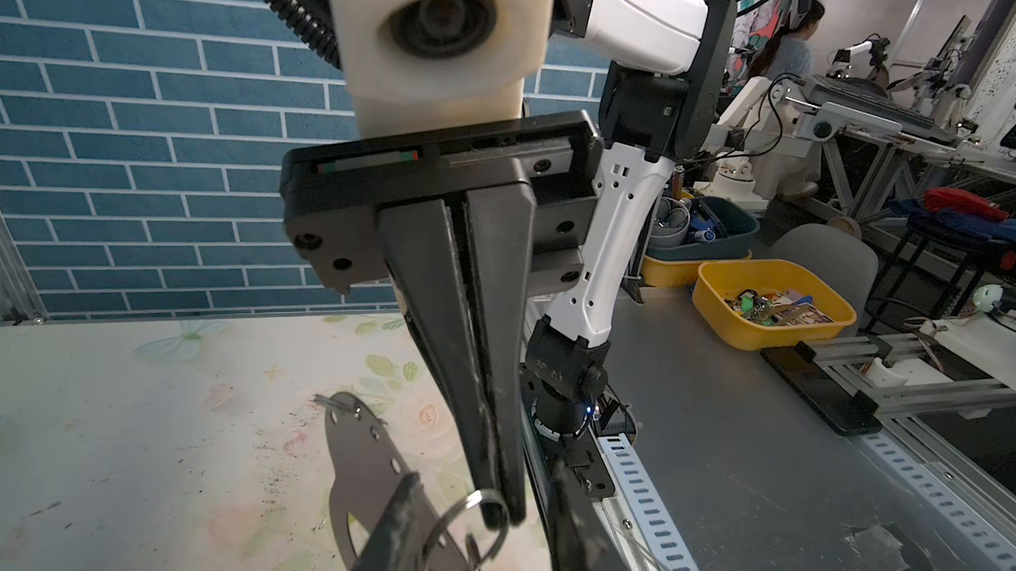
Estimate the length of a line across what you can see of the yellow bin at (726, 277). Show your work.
Actual span ≈ 27.1 cm
Edge pixels: (694, 306), (847, 303)
Apparent span = √((847 − 694)² + (306 − 303)²) = 153 px
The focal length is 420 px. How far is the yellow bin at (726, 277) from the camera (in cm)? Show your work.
Depth = focal length × actual span / apparent span = 420 × 27.1 / 153 = 74.4 cm
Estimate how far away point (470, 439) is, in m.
0.09
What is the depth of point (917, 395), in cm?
63.9
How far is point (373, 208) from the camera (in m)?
0.11
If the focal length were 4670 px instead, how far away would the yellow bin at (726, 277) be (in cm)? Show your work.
Depth = focal length × actual span / apparent span = 4670 × 27.1 / 153 = 827.2 cm
